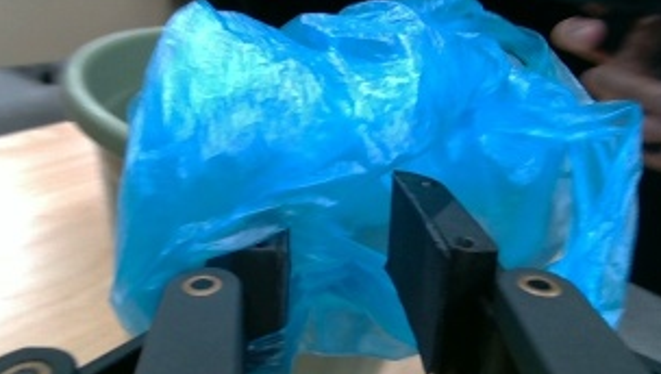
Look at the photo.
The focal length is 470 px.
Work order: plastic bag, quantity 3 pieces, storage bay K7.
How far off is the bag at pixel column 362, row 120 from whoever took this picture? 11.5 cm
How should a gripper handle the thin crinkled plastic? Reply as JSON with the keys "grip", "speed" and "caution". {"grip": "pinch a gathered fold gently but firmly", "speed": "slow", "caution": "avoid snagging or tearing the thin plastic"}
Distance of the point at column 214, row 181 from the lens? 9.8 cm
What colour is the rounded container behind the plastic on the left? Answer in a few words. Dull green
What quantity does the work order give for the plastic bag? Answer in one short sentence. The work order gives a quantity of 3 pieces.
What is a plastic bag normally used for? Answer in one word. Carrying
